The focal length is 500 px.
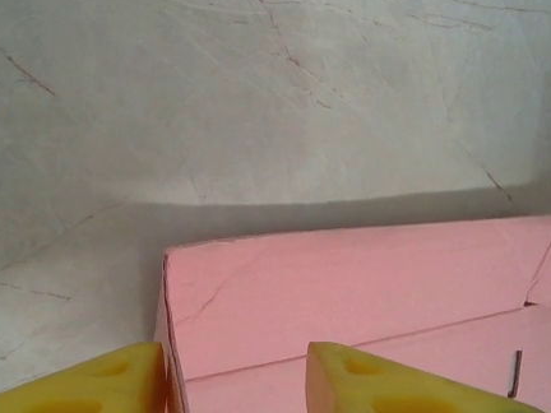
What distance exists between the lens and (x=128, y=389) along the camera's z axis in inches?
2.81

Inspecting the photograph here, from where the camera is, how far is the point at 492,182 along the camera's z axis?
18.0cm

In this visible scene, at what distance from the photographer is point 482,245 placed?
0.179 metres

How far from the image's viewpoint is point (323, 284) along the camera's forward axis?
14.7cm

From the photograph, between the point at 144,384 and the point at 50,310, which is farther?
the point at 50,310

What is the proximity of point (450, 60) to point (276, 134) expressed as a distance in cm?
6.7

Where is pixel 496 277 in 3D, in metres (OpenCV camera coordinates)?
(0.079, 0.025, 0.188)

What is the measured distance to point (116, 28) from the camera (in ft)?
0.348

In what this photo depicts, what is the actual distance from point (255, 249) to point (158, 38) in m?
0.058

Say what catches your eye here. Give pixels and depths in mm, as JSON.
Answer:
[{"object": "paper box", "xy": [366, 295], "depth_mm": 157}]

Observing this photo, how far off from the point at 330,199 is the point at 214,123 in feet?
0.140

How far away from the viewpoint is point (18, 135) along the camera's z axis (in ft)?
0.329

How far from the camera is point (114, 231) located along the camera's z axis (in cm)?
11.5

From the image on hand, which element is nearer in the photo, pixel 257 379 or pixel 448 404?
pixel 448 404

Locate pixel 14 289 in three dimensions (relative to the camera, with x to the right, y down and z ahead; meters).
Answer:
(-0.057, 0.018, 0.106)

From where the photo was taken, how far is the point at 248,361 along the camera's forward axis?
0.139m

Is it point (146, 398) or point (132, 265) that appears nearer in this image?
point (146, 398)

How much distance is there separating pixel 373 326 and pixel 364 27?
0.297 ft
